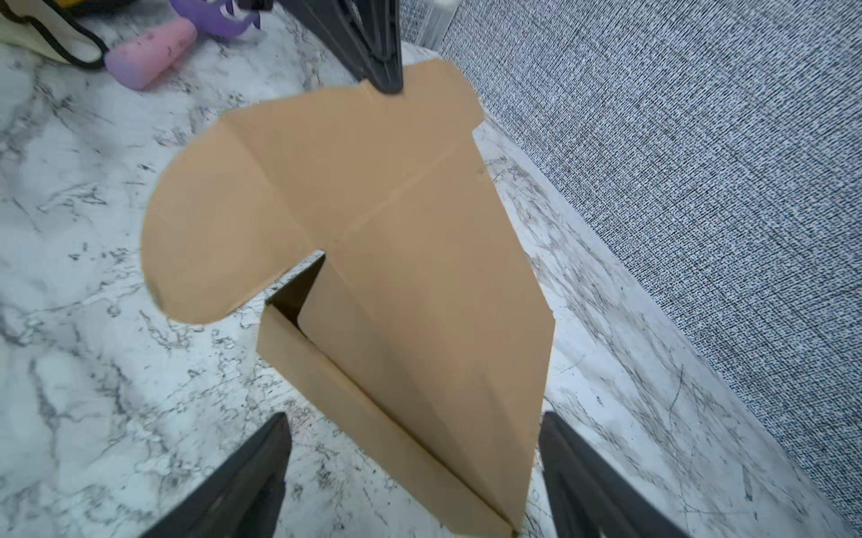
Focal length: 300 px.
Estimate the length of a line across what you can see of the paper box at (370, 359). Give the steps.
True span: about 19.4 cm
Opposite edges: (281, 100), (419, 500)
Span in pixels = sqrt((419 - 281)^2 + (500 - 100)^2) = 423 px
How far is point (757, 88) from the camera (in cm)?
39.8
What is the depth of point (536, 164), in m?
0.616
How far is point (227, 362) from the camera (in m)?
0.170
